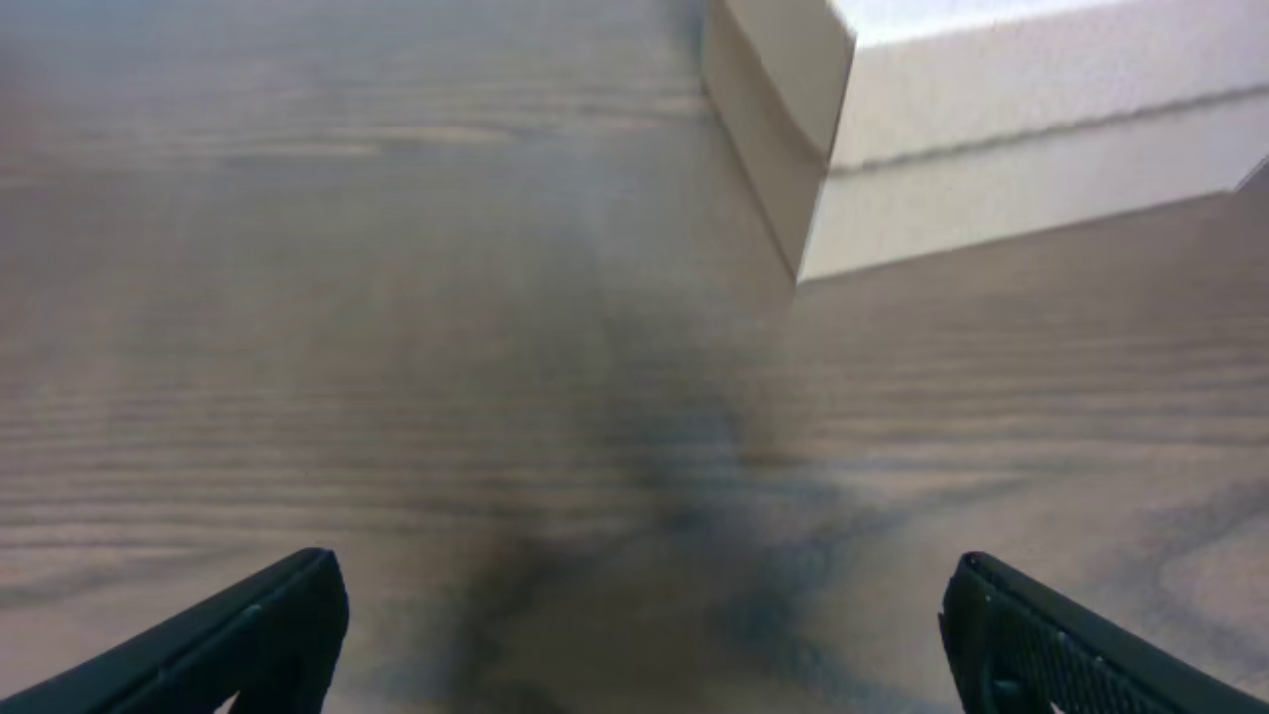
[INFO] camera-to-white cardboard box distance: 18.6 centimetres
